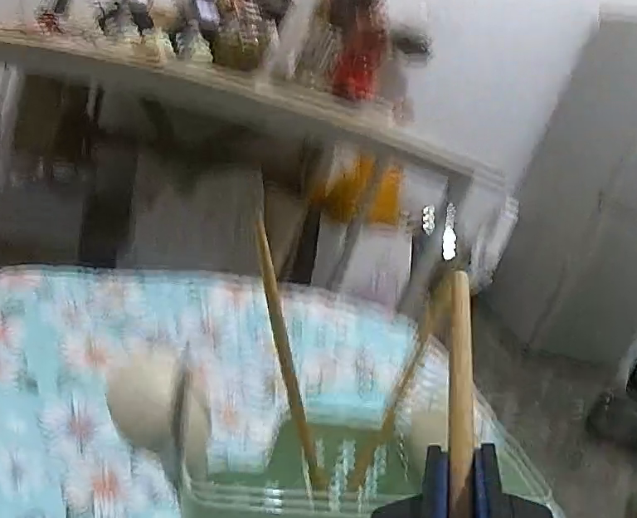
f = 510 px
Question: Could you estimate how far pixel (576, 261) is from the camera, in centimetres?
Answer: That's 178.3 cm.

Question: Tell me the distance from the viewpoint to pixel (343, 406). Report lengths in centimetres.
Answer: Maybe 46.6 cm.

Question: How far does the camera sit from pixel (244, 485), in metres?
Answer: Somewhere near 0.243 m.

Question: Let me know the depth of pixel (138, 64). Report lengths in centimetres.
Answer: I'd estimate 73.5 cm.

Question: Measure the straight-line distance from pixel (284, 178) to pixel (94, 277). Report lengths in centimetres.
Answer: Around 123.4 cm, point to point.

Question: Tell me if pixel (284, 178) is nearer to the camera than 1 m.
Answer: no

